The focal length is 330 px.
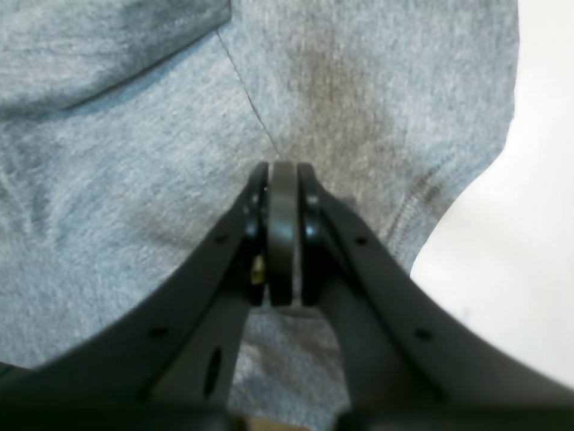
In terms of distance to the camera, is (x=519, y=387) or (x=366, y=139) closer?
(x=519, y=387)

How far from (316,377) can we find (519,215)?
0.154 metres

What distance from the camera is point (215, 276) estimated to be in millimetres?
72

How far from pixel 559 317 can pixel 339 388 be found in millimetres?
139

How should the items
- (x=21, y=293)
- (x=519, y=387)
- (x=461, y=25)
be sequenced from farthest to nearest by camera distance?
(x=21, y=293), (x=461, y=25), (x=519, y=387)

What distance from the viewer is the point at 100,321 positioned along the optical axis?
207 mm

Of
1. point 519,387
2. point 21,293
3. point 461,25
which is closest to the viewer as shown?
point 519,387

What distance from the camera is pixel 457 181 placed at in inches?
6.78

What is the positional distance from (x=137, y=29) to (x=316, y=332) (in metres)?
0.186

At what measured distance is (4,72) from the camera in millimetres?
166

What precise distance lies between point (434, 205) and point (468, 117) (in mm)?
46

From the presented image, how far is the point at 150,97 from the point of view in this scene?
166 millimetres

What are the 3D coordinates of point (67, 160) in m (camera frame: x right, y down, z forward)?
(-0.122, -0.030, 0.183)

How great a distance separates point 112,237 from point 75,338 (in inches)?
2.93

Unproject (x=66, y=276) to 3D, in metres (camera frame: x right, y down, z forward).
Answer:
(-0.136, 0.038, 0.203)

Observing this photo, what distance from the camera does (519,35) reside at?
15.4 centimetres

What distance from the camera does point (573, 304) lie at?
0.186 metres

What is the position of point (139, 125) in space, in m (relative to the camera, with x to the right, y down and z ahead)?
(-0.077, -0.047, 0.171)

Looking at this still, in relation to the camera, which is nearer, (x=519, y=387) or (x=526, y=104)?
(x=519, y=387)

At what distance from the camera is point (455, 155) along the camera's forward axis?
16.8 cm

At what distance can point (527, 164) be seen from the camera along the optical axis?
0.553ft

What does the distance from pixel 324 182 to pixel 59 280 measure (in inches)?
6.86
